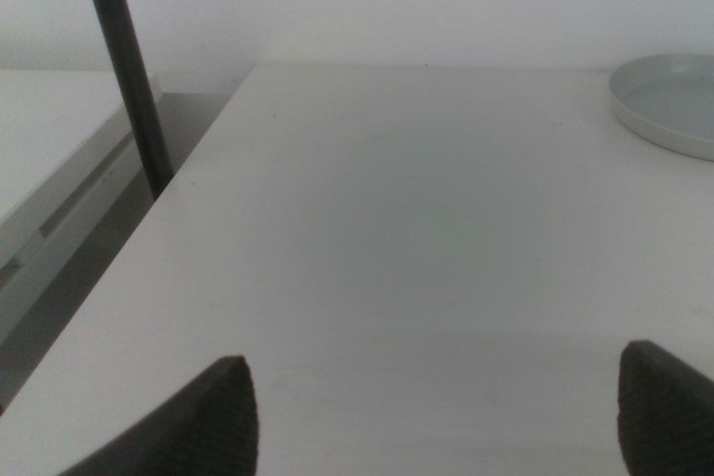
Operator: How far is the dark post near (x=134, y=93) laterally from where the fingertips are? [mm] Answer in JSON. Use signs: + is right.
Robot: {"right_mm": -191}
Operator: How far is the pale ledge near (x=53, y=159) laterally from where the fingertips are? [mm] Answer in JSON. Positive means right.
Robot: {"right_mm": -280}
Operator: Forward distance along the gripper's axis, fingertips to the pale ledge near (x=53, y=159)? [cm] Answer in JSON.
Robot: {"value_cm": 34.5}
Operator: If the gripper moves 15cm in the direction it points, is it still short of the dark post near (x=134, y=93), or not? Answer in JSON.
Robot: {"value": true}
